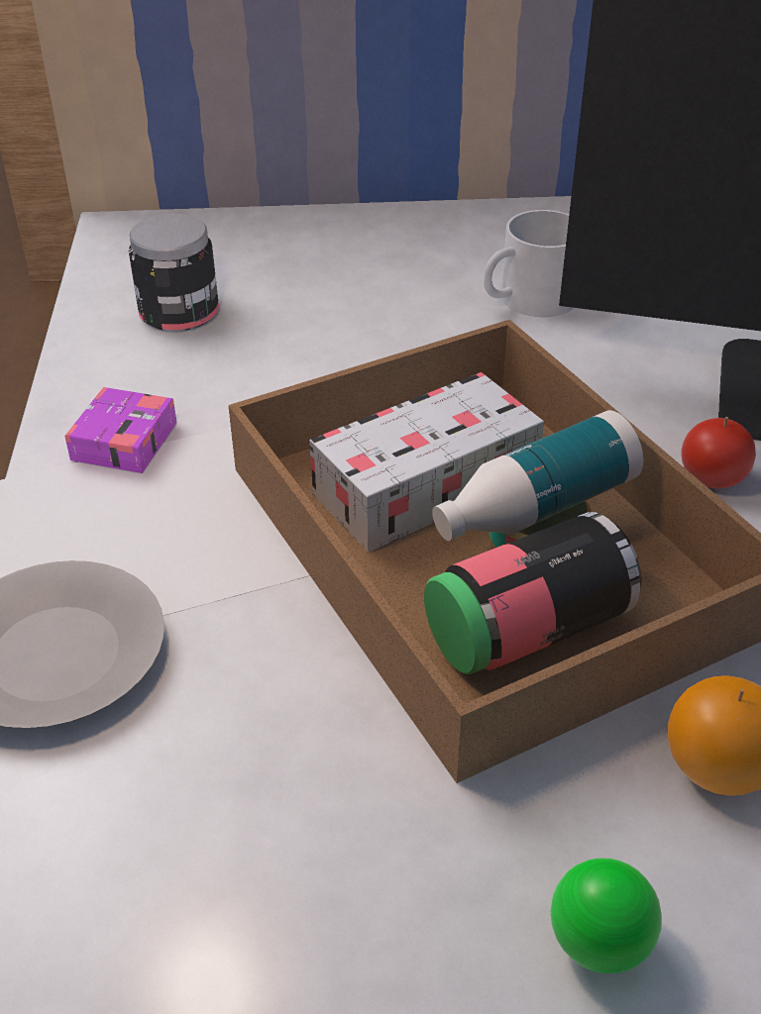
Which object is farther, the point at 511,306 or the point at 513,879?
the point at 511,306

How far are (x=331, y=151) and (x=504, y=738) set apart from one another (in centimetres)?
89.4

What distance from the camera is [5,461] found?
8.287 ft

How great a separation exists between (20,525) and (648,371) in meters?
0.645

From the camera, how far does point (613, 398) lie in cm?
116.6

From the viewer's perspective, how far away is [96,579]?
949 millimetres

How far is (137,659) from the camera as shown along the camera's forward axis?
88.5 cm

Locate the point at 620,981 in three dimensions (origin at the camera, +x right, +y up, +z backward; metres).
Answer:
(0.147, -0.291, -0.705)

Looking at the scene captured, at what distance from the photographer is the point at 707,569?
965mm

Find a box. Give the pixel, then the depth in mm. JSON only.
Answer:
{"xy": [415, 456], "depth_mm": 987}

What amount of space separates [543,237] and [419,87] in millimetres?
261

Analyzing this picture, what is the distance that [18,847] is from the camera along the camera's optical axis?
778 mm

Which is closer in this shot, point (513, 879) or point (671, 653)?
point (513, 879)

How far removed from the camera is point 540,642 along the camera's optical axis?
2.830 ft

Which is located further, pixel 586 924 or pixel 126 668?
pixel 126 668

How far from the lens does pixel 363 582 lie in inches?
33.88

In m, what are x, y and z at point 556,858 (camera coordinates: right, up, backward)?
(0.118, -0.235, -0.770)

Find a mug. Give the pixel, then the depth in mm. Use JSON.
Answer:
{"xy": [531, 263], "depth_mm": 1244}

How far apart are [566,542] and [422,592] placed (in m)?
0.139
